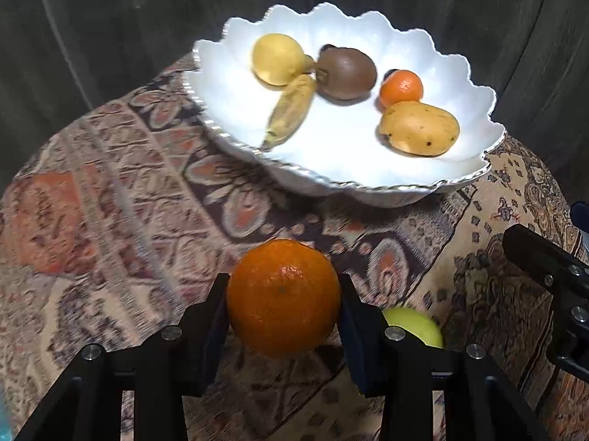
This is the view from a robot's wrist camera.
Query: Suppose the green fruit at [411, 320] gets flicked horizontally so it crosses the whole picture before leaving. Does it go left or right?
A) right
B) left
Result: B
Query: Suppose the picture is rotated 270 degrees counterclockwise. Is the patterned cloth at [114, 230] then in the top or bottom half?
A) bottom
B) top
Result: B
Query: To slip past the green fruit at [411, 320] without contact, should the gripper travel along the right or left part of the frame?
A) right
B) left
Result: B
